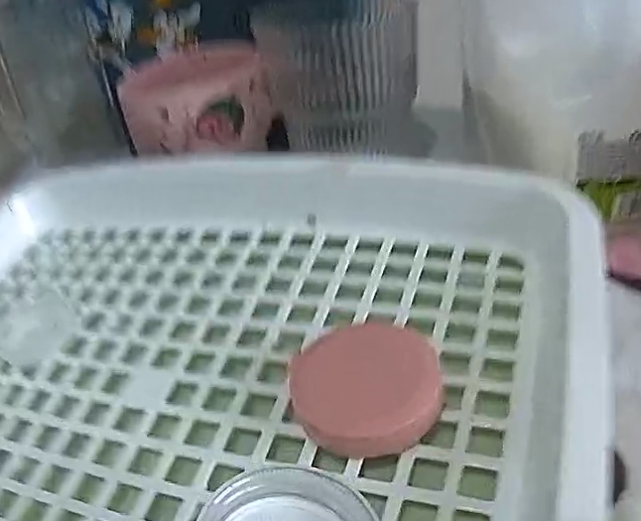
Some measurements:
How far back from the spot at (585,476) is the spot at (210,69) along the optical axis? Use a full sentence.
The range offset of the spot at (210,69) beyond the spot at (585,476) is 217 mm.
What is the depth value of the spot at (427,435)? Use a full sentence.
The spot at (427,435) appears at a camera distance of 187 mm.
Which lies at a shorter distance from the camera: the spot at (320,144) or the spot at (567,111)? Use a full sentence.
Between the spot at (567,111) and the spot at (320,144), the nearer to the camera turns out to be the spot at (567,111).
Is the spot at (106,368) nearer to the camera than the spot at (368,113), or the other way round? Use a full sentence.
Checking the spot at (368,113) against the spot at (106,368), the one with less depth is the spot at (106,368).
